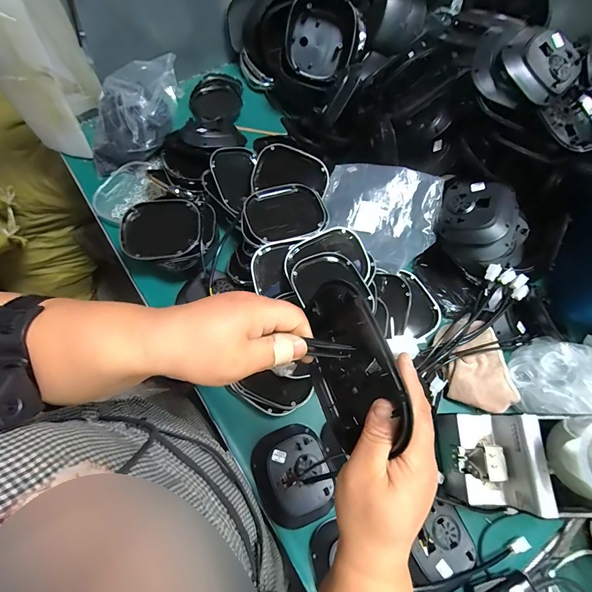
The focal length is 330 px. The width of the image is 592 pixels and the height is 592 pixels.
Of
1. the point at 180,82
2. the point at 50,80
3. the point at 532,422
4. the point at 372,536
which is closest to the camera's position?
the point at 372,536

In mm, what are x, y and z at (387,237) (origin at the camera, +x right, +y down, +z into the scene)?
(175, -112, 632)

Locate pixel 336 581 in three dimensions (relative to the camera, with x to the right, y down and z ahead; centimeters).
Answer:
(2.8, 19.8, 23.0)

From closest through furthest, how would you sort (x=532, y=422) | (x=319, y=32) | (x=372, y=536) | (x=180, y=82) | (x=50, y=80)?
1. (x=372, y=536)
2. (x=532, y=422)
3. (x=50, y=80)
4. (x=319, y=32)
5. (x=180, y=82)

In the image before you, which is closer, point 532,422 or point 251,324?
point 251,324

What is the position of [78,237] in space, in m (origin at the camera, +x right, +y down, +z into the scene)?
(-0.765, -0.204, 1.163)

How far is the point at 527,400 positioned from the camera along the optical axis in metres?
0.569

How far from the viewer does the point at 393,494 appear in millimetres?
218

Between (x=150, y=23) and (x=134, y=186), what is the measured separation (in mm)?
337

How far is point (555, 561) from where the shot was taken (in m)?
0.515

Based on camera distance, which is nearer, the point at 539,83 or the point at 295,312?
the point at 295,312

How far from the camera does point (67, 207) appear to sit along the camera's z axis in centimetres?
103.9

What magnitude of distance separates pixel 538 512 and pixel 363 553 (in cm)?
34.4

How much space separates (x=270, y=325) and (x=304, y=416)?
1.166 feet

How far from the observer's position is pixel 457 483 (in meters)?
0.512

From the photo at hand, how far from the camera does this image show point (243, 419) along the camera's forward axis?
0.582 metres

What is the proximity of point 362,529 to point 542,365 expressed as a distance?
0.525m

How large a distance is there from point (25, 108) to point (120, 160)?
22.1 cm

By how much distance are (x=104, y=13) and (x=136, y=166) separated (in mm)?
278

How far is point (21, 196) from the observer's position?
100.3cm

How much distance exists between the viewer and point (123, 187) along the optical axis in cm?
71.8

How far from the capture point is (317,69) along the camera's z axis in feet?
2.484

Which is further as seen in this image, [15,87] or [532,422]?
[15,87]
